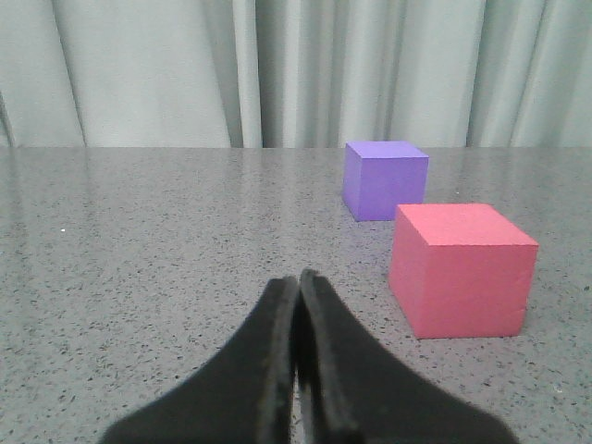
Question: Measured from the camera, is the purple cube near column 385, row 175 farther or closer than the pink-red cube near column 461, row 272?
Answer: Farther

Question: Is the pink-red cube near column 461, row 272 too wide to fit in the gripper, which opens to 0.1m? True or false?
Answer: False

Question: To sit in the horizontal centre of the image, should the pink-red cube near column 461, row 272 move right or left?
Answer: Left

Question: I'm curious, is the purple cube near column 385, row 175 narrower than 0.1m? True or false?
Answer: True

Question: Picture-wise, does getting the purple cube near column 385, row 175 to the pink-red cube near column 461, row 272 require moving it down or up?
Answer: Down

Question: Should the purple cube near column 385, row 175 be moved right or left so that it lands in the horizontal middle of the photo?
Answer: Left

